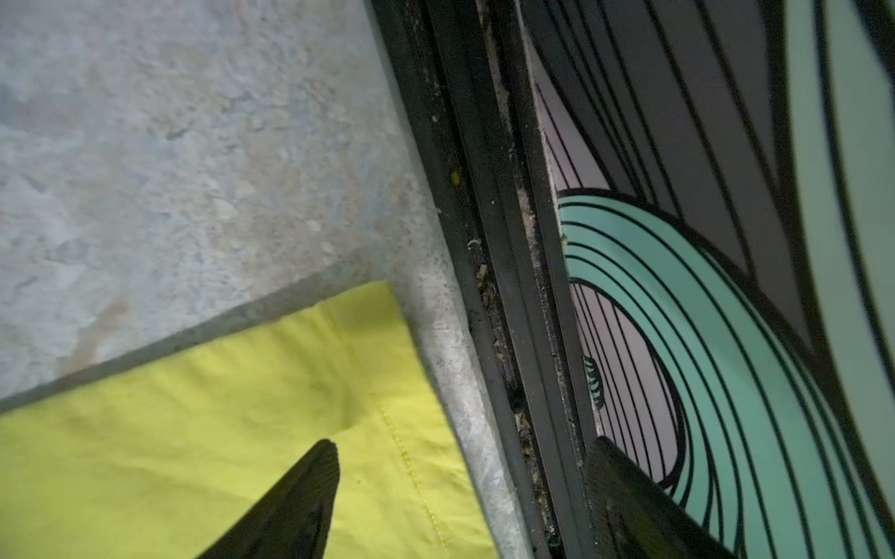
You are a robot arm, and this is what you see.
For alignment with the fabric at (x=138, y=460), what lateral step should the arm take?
Maybe 9.5 cm left.
